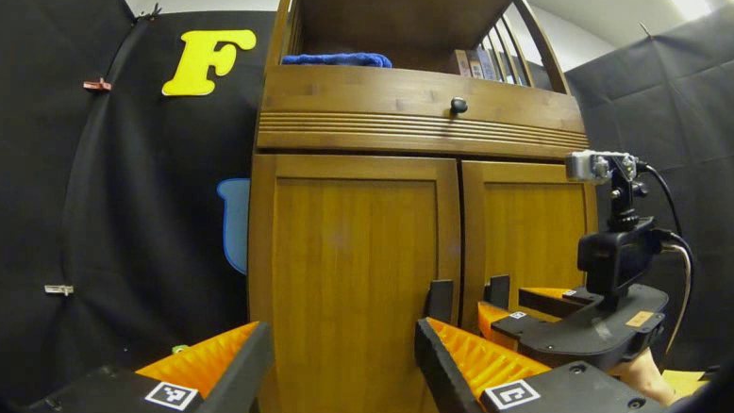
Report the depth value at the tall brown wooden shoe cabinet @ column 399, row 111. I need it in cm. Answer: 40.2cm
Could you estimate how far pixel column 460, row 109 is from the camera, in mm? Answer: 399mm
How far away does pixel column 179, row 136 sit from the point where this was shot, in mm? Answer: 743mm
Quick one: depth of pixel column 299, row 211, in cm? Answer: 37.4cm
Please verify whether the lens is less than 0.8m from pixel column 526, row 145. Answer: yep
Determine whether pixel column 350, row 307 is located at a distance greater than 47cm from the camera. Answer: nope
